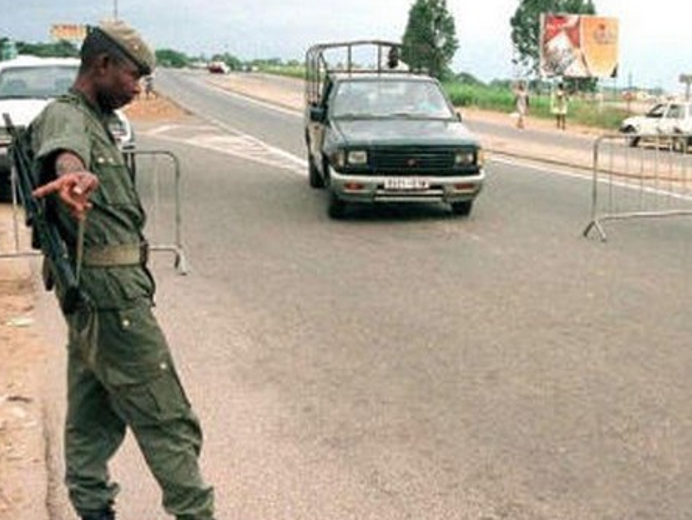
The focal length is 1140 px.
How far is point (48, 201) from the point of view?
393cm

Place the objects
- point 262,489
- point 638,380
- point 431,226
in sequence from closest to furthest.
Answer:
1. point 262,489
2. point 638,380
3. point 431,226

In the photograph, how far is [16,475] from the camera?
17.4 feet

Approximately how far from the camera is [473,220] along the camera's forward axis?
1392 centimetres

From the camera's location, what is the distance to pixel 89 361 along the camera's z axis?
406cm

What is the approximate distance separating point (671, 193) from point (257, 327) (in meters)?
11.0

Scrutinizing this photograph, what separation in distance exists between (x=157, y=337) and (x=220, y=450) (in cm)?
163

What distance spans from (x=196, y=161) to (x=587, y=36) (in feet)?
134

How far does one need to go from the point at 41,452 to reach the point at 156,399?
1.84 metres

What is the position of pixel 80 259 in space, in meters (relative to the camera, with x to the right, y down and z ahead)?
(-0.92, 0.00, 3.94)

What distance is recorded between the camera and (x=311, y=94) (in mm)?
20995

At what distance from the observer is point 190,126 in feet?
120

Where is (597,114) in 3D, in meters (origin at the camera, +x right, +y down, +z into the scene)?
(11.55, -6.66, 52.22)

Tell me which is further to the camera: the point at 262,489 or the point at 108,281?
the point at 262,489

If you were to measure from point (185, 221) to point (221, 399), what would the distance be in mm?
7510

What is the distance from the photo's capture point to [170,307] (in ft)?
29.4

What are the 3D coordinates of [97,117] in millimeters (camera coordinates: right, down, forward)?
(-882, -505, 4026)

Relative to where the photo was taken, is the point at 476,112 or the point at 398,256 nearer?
the point at 398,256

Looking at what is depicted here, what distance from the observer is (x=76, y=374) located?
169 inches

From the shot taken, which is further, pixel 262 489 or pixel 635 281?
pixel 635 281

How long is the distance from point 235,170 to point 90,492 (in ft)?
53.5

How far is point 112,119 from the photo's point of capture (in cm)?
419

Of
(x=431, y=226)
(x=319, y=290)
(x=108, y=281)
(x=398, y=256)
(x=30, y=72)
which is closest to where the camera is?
(x=108, y=281)
